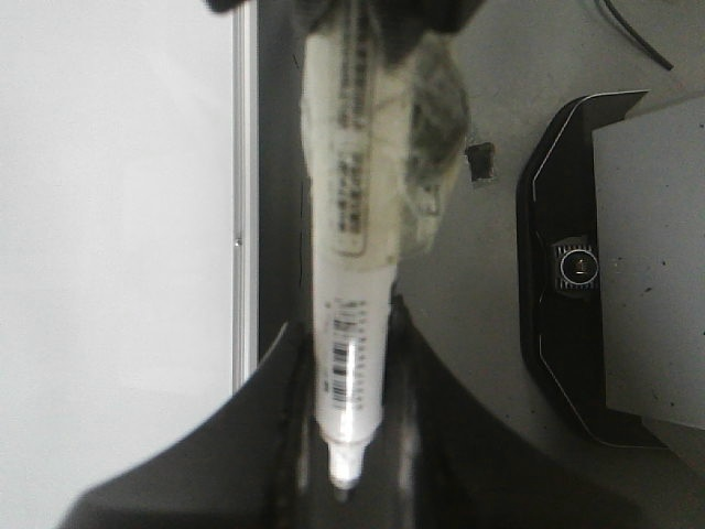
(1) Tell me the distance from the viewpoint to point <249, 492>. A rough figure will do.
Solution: 57 millimeters.
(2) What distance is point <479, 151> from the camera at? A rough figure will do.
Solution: 979 millimeters.
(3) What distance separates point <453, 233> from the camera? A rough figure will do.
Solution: 978 millimeters.
